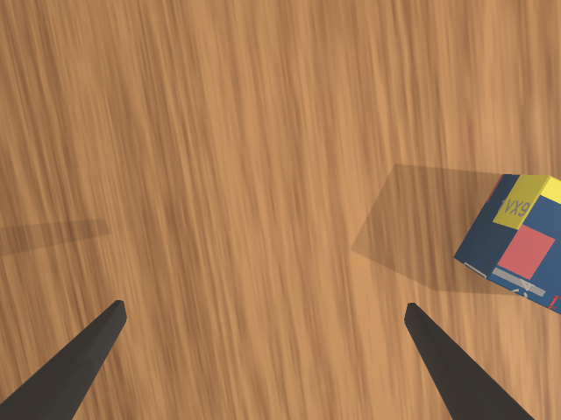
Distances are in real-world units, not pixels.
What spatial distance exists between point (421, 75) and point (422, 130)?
0.037 m

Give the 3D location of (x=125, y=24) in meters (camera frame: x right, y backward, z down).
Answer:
(-0.115, -0.241, -0.138)

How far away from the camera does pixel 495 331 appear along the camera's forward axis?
23.7cm

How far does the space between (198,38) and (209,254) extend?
161 mm

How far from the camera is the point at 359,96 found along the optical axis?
0.748ft

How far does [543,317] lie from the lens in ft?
0.759

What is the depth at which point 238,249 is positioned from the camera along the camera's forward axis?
253mm

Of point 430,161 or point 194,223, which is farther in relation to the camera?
point 194,223

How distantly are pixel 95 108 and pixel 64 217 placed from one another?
0.093 meters

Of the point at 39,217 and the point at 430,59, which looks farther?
the point at 39,217

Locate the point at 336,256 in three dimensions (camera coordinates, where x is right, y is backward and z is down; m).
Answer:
(0.042, -0.244, 0.035)

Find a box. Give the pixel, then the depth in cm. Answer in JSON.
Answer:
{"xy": [519, 238], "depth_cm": 18.2}

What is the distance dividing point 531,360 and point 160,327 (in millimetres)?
284

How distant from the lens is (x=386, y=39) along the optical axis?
221mm

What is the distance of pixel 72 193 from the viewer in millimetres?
264

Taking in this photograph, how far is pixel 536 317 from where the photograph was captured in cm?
23.2

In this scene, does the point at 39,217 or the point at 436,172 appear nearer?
the point at 436,172

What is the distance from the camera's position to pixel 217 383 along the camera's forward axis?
269mm
